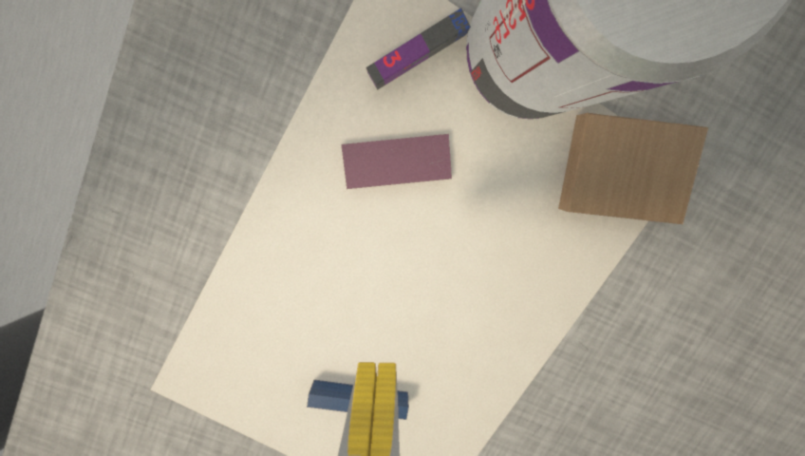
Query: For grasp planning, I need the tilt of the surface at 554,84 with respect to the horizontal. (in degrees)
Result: 90 degrees
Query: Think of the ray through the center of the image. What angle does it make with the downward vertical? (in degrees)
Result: 11 degrees
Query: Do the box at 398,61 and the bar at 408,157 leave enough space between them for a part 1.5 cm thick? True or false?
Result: true
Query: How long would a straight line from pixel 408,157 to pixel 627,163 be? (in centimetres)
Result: 12.0 cm
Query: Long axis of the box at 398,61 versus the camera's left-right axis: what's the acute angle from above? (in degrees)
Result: 30 degrees
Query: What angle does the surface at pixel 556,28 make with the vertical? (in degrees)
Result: 1 degree
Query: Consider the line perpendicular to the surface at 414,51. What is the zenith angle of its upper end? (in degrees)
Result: 0 degrees
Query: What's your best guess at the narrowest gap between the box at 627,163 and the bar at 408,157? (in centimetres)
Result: 6.6 cm
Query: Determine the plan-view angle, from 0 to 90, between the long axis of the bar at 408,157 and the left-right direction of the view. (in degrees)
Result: 6 degrees
